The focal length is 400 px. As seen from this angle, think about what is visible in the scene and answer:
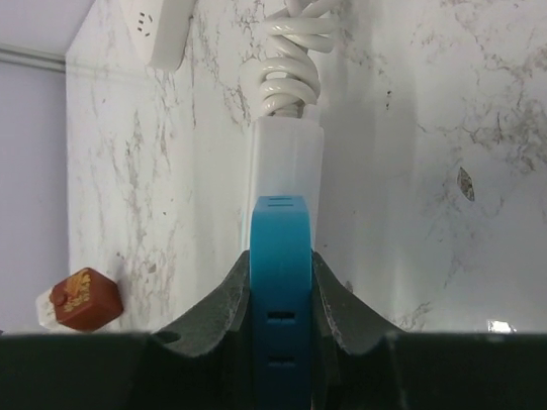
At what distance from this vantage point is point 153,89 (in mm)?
426

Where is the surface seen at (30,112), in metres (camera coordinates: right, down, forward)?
(-0.499, -0.190, 0.826)

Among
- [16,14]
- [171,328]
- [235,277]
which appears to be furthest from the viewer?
[16,14]

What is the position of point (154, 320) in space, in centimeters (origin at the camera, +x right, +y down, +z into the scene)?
(-12.8, 12.5, 42.9)

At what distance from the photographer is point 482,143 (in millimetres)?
148

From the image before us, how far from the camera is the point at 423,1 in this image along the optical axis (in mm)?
168

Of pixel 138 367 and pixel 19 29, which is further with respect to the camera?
pixel 19 29

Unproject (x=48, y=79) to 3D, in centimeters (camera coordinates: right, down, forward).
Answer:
(-47.5, -26.5, 84.5)

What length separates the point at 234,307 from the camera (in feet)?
0.31

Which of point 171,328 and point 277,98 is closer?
point 171,328

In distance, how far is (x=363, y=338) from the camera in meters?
0.07

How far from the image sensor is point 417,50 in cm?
17.1

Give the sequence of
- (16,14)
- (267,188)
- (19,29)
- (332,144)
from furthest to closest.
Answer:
(19,29) → (16,14) → (332,144) → (267,188)

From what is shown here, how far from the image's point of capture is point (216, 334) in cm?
7.6

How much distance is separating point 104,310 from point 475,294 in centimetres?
45.2

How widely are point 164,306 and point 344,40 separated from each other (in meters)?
0.31

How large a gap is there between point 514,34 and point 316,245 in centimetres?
13.5

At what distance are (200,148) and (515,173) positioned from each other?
25.1 centimetres

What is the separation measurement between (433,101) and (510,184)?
48mm

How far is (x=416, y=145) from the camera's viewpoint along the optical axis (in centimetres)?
17.2

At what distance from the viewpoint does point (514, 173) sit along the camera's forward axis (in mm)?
139

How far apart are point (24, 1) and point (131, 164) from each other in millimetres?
381

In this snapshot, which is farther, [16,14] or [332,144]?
[16,14]
